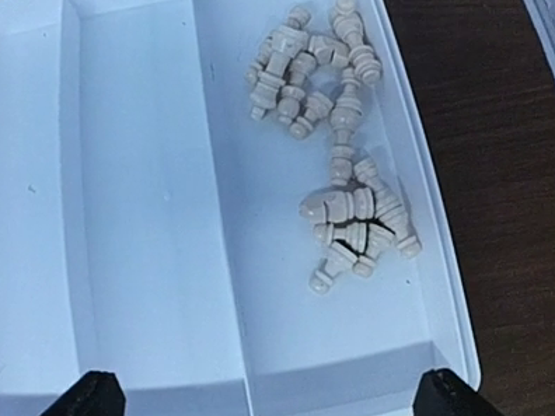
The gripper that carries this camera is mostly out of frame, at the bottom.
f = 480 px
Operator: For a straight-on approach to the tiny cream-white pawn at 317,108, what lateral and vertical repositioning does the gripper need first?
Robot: Right: 2.9 centimeters, up: 0.2 centimeters.
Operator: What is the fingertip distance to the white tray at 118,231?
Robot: 18.0 centimeters.
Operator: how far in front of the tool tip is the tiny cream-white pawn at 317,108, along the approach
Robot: 18.5 centimeters.
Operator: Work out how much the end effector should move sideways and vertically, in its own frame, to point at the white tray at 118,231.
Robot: Left: 8.1 centimeters, down: 5.7 centimeters.
